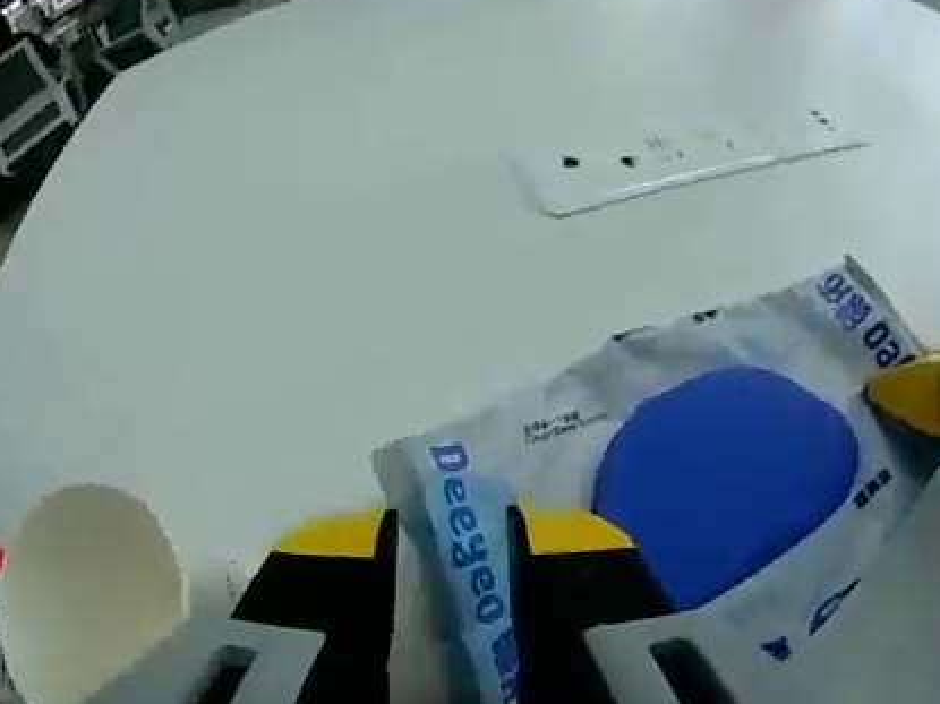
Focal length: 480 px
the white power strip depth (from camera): 9.7 inches
